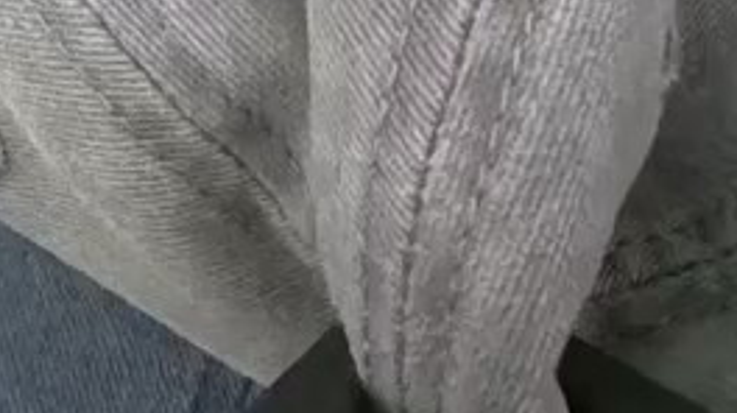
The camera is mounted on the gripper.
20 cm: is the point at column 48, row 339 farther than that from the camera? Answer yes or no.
no
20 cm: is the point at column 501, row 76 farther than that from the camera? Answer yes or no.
no
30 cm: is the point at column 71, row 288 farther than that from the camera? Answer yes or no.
no
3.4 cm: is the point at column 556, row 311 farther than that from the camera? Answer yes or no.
yes
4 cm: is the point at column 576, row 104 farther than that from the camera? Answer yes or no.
yes
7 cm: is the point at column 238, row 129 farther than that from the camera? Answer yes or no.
yes
